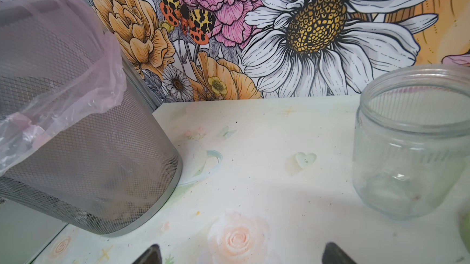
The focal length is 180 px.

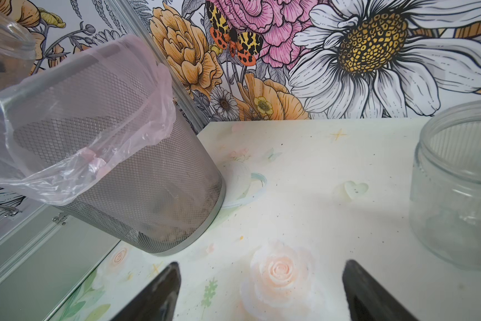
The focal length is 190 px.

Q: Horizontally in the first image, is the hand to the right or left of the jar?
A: left
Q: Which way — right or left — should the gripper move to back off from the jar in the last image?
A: left
